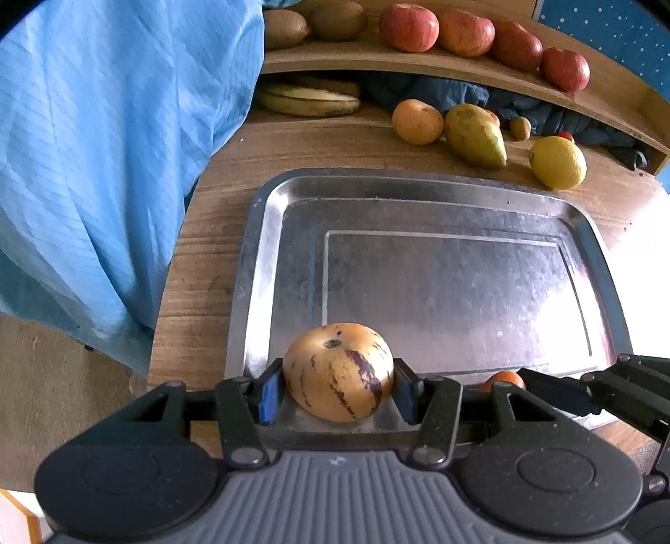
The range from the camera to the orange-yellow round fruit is 24.2 centimetres.
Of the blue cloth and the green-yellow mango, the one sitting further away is the green-yellow mango.
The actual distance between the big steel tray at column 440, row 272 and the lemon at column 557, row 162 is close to 17.5 centimetres.
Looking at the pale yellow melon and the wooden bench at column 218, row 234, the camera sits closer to the pale yellow melon.
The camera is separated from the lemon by 22.0 centimetres.
